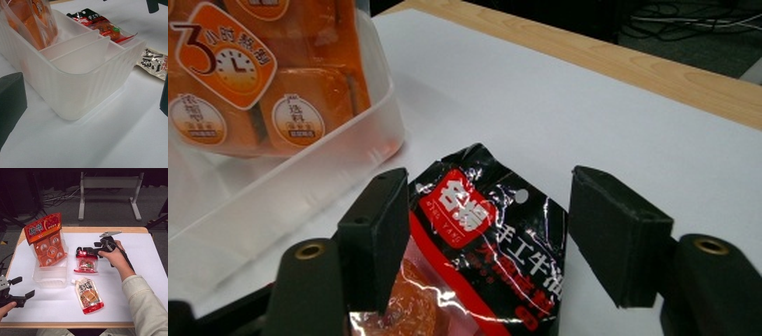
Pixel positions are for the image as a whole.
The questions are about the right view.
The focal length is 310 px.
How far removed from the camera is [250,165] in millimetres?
251

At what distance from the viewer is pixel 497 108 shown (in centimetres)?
24.6

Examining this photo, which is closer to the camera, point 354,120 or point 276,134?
point 354,120

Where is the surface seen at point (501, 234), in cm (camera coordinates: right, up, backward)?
(1.9, -3.4, -15.5)

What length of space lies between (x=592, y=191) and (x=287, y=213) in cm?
18.0

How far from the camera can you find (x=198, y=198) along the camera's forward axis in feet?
0.786

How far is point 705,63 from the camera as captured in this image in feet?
4.128

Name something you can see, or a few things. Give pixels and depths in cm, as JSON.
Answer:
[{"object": "black-topped snack packet", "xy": [483, 231], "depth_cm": 15.9}]

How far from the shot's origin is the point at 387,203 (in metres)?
0.079

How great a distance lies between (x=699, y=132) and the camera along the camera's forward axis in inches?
7.70

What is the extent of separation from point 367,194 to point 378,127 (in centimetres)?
12.4

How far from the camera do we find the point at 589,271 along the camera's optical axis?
15.3 centimetres

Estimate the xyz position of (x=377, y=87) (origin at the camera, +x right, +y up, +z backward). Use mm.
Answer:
(-58, 54, -204)

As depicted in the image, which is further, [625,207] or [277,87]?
[277,87]

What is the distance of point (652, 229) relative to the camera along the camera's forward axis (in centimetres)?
6.8

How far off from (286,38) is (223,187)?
14.3cm

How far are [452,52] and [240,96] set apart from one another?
194 millimetres

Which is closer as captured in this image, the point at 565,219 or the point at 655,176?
the point at 565,219
